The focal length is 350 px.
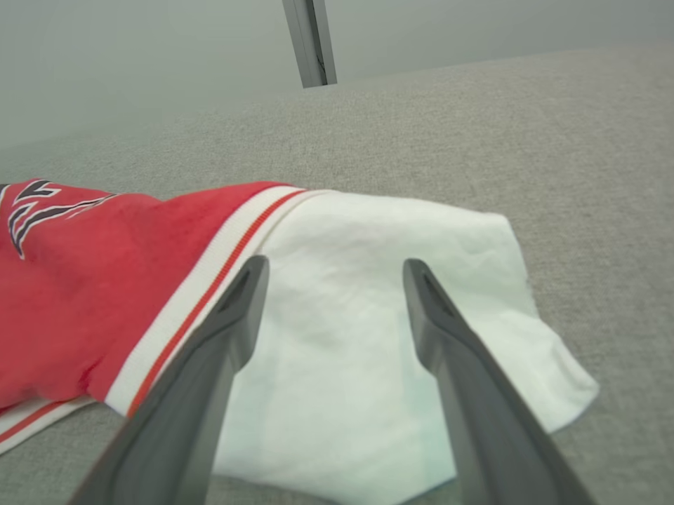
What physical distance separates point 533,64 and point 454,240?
254mm

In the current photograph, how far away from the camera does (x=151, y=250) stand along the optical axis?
131 mm

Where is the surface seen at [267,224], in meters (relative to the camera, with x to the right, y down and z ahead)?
(-0.024, -0.010, 0.122)

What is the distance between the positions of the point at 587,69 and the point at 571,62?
0.021 m

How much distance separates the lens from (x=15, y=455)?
0.122m

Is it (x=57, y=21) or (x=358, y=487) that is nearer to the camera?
(x=358, y=487)

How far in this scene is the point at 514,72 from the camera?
0.271 meters

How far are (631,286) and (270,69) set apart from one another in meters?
0.617

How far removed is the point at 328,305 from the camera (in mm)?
119

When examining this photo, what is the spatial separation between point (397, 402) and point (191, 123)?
30.1 centimetres

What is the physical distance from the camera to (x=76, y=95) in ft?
2.140

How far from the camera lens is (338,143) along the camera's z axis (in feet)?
0.747

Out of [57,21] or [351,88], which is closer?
[351,88]

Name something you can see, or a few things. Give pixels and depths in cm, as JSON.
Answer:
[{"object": "sleeve", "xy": [377, 232], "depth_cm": 11.7}]

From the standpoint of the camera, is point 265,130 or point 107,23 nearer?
point 265,130

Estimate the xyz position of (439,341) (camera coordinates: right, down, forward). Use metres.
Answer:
(0.024, 0.021, 0.079)

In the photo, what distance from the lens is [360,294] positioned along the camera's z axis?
0.119 meters

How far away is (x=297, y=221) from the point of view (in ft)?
0.398
